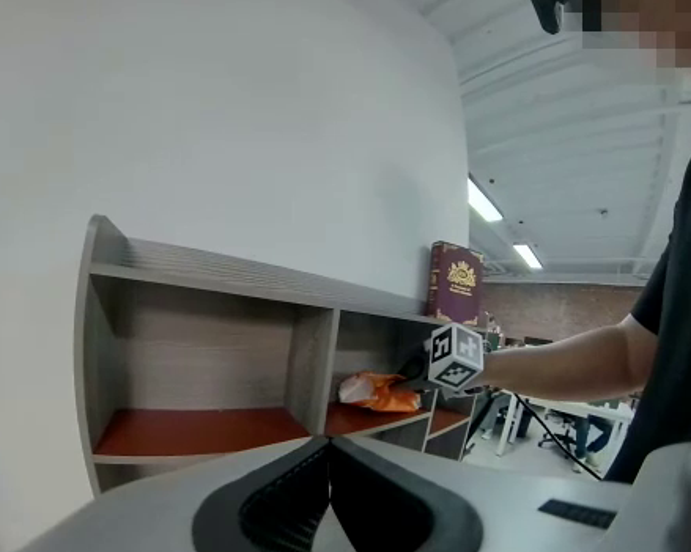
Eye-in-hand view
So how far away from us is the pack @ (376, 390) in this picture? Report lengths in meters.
0.45 meters.
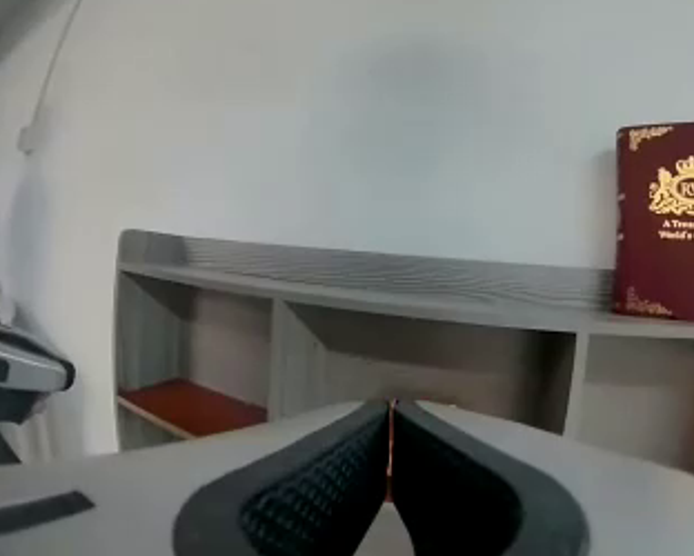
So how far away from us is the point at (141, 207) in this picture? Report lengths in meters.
0.66 meters.
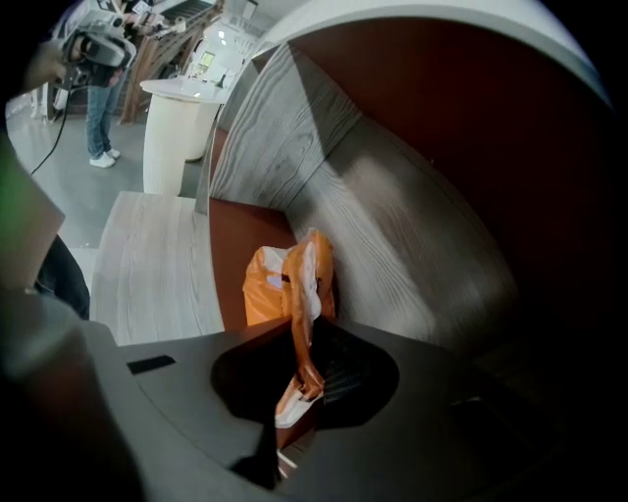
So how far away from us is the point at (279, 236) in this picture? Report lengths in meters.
0.23 meters.
